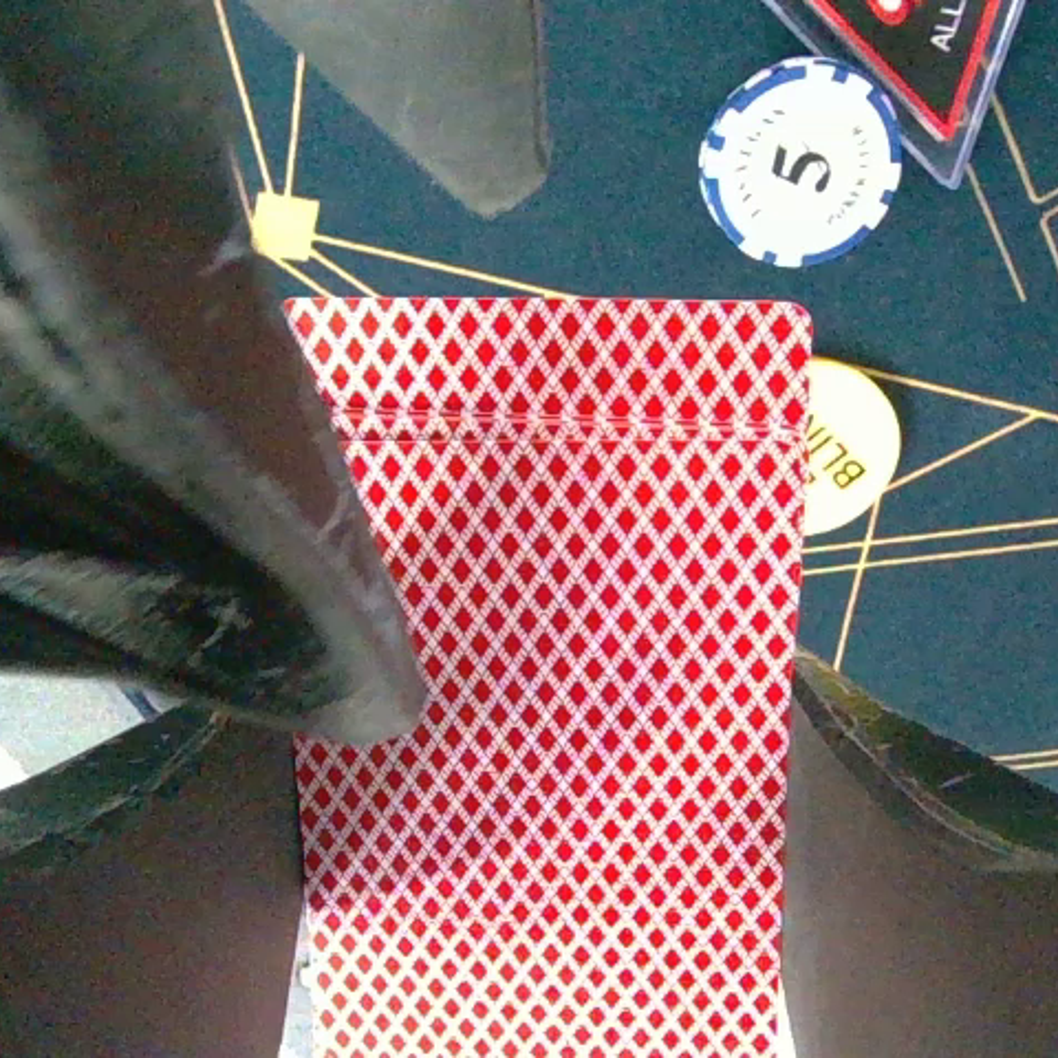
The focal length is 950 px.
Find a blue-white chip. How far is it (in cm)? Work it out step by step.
Pixel: (801, 148)
Edge pixels: (733, 92), (872, 231)
Span in pixels = √((872 - 733)² + (231 - 92)²) = 197 px
Physical span ≈ 4.2 cm
Distance = focal length × physical span / span in pixels = 950 × 4.2 / 197 = 20.3 cm
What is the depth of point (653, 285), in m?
0.244
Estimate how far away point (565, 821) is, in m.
0.115
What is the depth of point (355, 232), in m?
0.244
